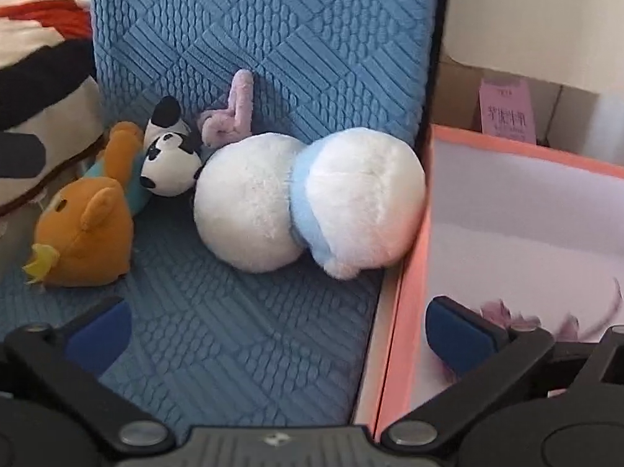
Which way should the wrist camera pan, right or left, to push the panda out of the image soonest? right
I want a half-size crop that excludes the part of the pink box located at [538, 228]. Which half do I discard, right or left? right
